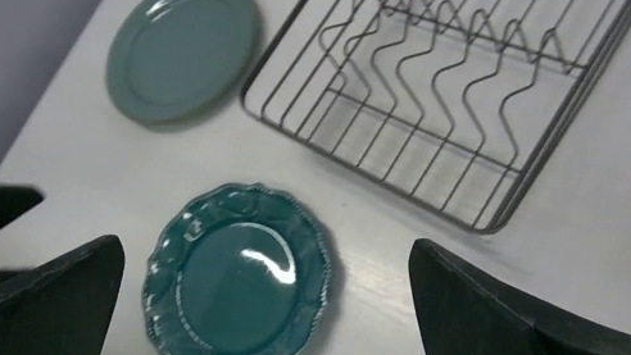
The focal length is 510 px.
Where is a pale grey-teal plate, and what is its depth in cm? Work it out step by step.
Position in the image: (185, 46)
Opposite edges: (109, 93), (254, 2)
Size in pixels = sqrt((254 - 109)^2 + (93 - 2)^2) = 171 px
Actual size: about 22.0 cm
Depth = focal length * actual size / size in pixels = 510 * 22.0 / 171 = 65.6 cm
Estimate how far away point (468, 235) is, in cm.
44.0
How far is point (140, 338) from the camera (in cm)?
53.4
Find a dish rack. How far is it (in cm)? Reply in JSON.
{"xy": [453, 35], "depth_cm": 50.9}
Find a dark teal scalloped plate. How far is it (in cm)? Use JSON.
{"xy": [239, 268], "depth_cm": 51.0}
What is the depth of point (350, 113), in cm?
52.3
